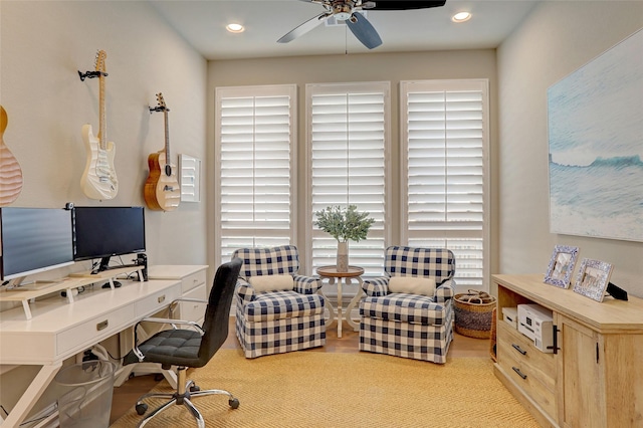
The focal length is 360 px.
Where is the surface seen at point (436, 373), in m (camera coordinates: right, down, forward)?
(0.91, 1.26, 2.82)

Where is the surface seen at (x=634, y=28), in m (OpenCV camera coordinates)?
(1.80, -1.07, 2.06)

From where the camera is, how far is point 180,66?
12.2ft

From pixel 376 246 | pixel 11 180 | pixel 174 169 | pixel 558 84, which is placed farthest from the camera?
pixel 376 246

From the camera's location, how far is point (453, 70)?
415cm

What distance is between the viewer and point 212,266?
14.5 ft

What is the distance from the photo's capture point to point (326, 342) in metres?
3.48

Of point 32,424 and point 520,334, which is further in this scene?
point 520,334

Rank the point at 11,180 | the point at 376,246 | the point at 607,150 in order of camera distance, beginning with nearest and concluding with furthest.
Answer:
the point at 11,180
the point at 607,150
the point at 376,246

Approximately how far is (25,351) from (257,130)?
3.25 meters

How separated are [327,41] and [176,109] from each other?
5.79 feet

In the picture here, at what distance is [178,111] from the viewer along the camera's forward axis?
3.69m

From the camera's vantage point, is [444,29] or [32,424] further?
[444,29]

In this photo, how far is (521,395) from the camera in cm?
232

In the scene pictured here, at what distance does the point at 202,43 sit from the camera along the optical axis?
155 inches

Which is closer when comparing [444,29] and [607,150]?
[607,150]

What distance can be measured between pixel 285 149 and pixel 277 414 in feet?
9.44

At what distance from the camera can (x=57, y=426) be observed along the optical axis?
212 cm

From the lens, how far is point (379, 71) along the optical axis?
422 cm

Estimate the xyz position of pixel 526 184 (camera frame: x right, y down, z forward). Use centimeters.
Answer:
(196, -28, 341)

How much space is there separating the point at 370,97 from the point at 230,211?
2.14 metres

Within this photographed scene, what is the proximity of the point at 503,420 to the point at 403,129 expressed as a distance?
298 cm

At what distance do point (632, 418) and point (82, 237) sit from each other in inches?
119
